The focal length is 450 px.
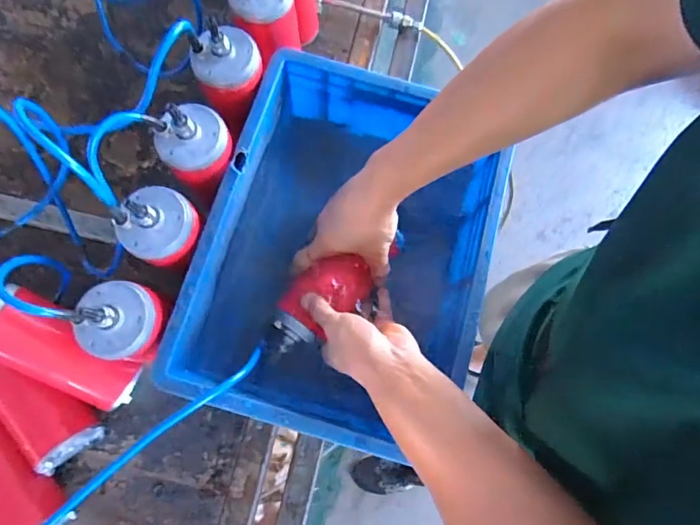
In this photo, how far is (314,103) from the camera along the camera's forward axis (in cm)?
57.7

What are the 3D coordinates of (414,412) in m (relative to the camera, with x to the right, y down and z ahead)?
(0.054, 0.127, 0.379)

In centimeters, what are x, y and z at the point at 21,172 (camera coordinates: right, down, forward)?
(-46.7, -12.8, 63.7)

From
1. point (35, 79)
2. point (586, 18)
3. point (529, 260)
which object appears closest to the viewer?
point (586, 18)

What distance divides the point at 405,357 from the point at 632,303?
0.666 ft

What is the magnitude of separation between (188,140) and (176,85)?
0.25m

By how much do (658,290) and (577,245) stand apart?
1274mm

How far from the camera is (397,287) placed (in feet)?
1.75

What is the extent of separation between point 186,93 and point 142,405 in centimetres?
43.7

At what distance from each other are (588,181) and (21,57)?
1486 mm

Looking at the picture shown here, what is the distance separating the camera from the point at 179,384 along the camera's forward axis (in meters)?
0.43

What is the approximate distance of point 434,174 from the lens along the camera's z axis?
425mm

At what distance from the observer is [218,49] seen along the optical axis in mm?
483

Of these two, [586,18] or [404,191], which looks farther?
[404,191]

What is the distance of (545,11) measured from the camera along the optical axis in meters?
0.34

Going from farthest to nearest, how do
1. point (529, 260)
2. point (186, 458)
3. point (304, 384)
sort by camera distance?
1. point (529, 260)
2. point (186, 458)
3. point (304, 384)

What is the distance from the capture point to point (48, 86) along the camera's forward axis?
2.191 ft

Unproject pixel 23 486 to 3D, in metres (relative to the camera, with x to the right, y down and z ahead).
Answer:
(-0.358, 0.246, 0.493)

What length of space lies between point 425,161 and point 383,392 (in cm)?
21.4

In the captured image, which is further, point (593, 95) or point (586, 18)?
point (593, 95)

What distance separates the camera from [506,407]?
1.430 feet

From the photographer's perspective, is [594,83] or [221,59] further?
[221,59]

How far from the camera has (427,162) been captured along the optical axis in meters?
0.42
